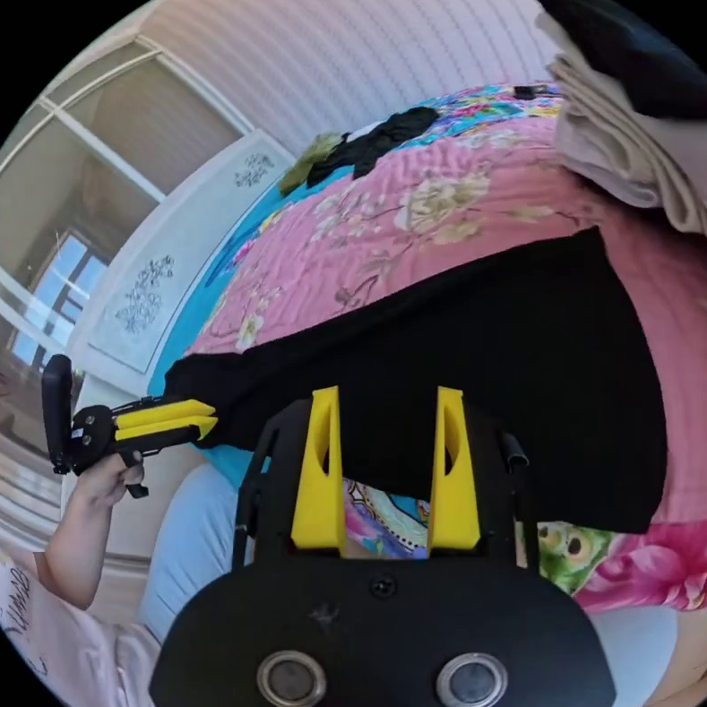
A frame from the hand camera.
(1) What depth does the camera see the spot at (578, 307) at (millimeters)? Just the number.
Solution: 170
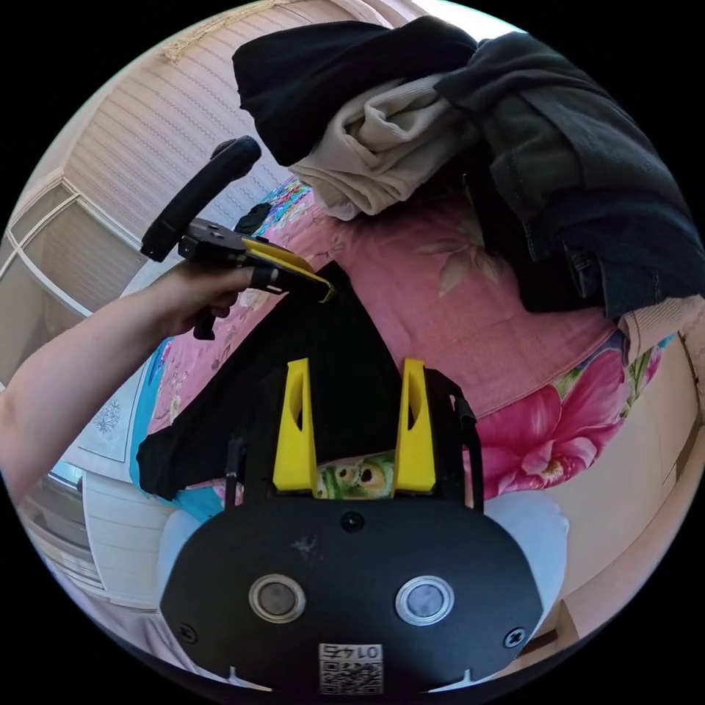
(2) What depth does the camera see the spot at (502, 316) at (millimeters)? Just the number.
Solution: 163
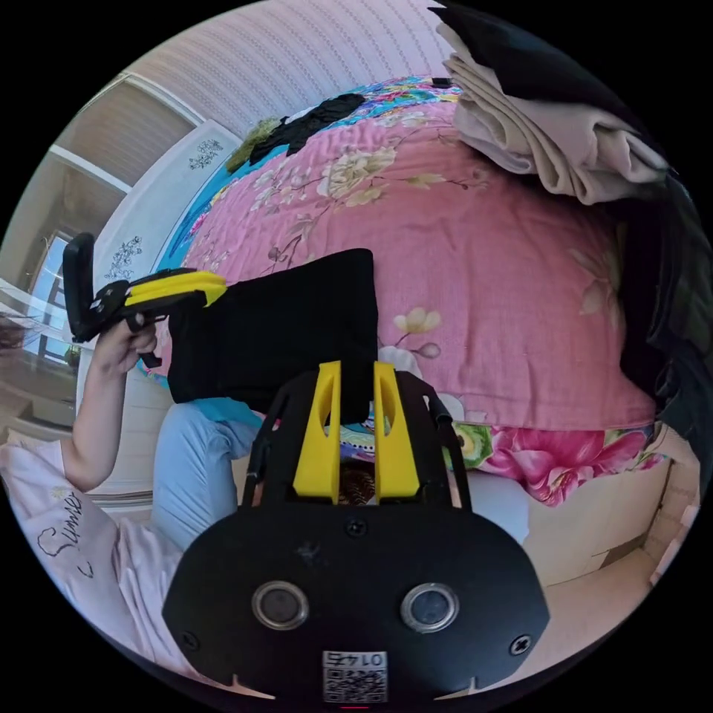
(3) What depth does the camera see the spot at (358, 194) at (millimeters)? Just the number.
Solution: 297
